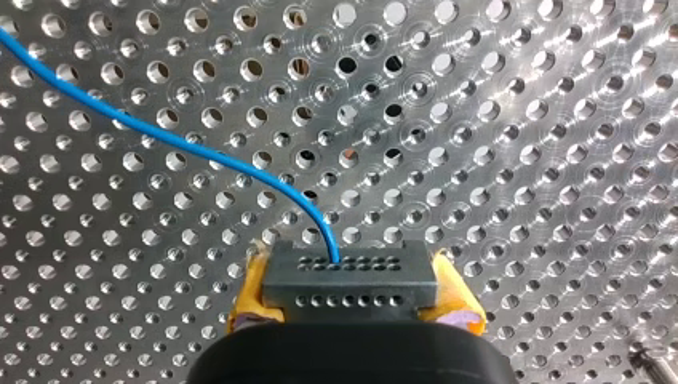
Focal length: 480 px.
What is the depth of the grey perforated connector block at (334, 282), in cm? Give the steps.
Physical span ≈ 4.0 cm
Endpoints: (263, 282), (435, 282)
Apparent span = 435 - 263 = 172 px
Depth = focal length * physical span / apparent span = 480 * 4.0 / 172 = 11.2 cm
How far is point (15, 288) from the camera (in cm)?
25.9
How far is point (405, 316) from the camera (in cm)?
11.4
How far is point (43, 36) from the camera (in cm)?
20.1
